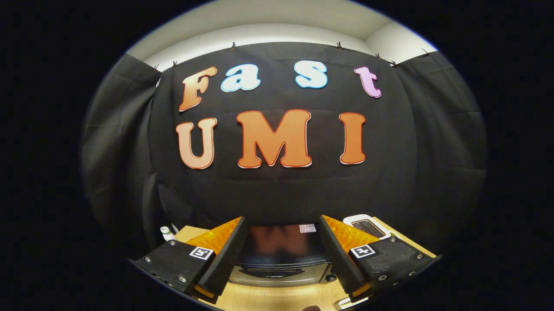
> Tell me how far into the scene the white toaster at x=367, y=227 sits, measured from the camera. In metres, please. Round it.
I'd say 0.36 metres.
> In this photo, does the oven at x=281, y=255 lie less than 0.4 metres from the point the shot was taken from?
yep
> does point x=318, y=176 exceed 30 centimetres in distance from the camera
yep
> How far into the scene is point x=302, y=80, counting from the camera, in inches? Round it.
About 24 inches from the camera.
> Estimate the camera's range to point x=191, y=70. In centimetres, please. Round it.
Around 60 centimetres.
